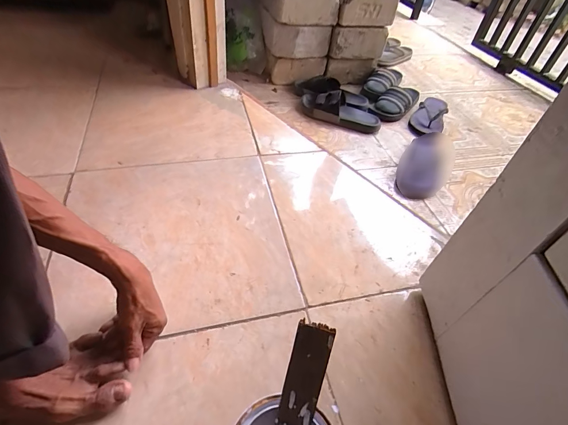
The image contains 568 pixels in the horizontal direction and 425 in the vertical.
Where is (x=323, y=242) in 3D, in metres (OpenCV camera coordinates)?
(0.075, 0.056, 0.617)

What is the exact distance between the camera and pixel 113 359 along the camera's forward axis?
1.410 ft

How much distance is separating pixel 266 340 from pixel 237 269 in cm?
12.9

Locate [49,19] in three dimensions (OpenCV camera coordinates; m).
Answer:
(-0.937, -0.774, 1.316)

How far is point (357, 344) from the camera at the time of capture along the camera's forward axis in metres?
0.49

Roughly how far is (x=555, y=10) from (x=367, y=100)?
1129 millimetres

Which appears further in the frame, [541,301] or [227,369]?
[227,369]

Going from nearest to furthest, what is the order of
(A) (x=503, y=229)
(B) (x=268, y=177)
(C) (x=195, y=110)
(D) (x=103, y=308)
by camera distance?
(A) (x=503, y=229) → (D) (x=103, y=308) → (B) (x=268, y=177) → (C) (x=195, y=110)

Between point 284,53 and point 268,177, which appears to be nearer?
point 268,177

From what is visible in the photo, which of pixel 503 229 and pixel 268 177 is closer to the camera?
pixel 503 229

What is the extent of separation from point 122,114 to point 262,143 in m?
0.40

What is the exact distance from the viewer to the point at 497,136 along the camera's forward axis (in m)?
1.10

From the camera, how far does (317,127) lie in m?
1.03

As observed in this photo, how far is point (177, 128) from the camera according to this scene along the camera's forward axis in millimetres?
824

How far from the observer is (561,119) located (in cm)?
31.9

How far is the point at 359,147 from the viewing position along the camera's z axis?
97.3 cm

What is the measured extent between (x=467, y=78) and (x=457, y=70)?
61mm

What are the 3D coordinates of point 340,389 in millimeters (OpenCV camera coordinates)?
(76, 241, 448)

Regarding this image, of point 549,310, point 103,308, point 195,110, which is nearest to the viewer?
point 549,310

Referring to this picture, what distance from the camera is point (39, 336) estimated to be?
31.7 cm

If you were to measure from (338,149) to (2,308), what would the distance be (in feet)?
2.69

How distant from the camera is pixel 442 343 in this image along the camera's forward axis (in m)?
0.47

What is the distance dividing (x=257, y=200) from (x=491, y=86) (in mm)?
1304
